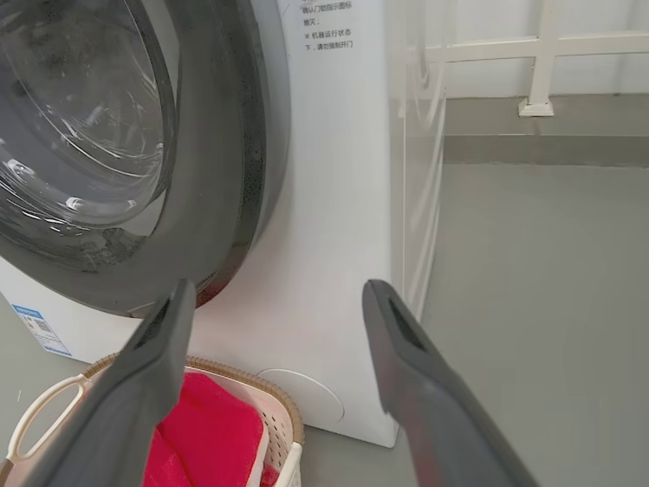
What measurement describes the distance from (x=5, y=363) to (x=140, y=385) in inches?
36.10

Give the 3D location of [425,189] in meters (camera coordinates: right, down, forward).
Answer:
(0.125, -0.069, 0.564)

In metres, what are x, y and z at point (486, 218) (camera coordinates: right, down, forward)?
(0.342, -0.053, 0.972)

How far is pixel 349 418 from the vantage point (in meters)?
0.513

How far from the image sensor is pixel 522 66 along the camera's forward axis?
1.244 metres

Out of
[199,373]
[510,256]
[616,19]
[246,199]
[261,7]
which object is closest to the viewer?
[261,7]

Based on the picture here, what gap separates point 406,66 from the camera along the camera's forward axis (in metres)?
0.323

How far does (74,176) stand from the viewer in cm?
45.8

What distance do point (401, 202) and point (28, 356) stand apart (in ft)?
2.591

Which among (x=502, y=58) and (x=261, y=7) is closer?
(x=261, y=7)

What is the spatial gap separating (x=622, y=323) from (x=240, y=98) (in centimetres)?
70.0

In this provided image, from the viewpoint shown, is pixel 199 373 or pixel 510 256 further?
pixel 510 256

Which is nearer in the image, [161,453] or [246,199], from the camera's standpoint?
[246,199]

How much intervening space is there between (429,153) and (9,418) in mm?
779

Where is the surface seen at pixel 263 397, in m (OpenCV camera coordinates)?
(-0.069, 0.173, 0.471)

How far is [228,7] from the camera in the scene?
24.1 centimetres

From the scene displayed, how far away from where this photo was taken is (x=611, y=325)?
2.302ft

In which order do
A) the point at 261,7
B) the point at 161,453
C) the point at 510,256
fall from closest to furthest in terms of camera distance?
1. the point at 261,7
2. the point at 161,453
3. the point at 510,256

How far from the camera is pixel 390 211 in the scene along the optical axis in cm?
33.4

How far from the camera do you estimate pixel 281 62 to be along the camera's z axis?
28.4cm

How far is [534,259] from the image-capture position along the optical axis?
33.58 inches

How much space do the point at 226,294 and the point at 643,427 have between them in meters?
0.537
